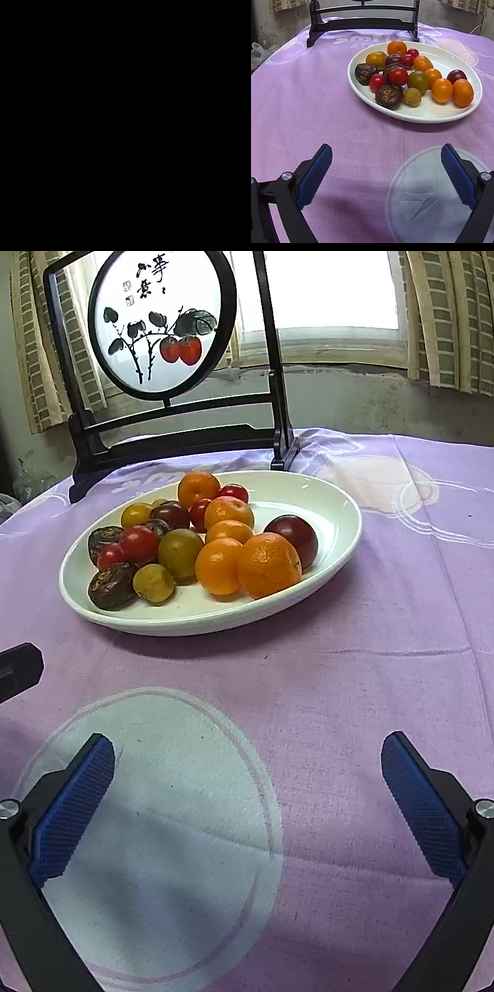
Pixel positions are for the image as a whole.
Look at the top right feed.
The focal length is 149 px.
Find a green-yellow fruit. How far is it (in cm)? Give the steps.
Pixel: (418, 81)
Endpoints: (408, 76), (429, 86)
Size in pixels = √((429 - 408)² + (86 - 76)²) = 23 px
Actual size ≈ 3.7 cm
Distance from the camera = focal length × actual size / size in pixels = 149 × 3.7 / 23 = 24.0 cm
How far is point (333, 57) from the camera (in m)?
0.333
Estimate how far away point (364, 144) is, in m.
0.189
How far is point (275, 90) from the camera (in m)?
0.247
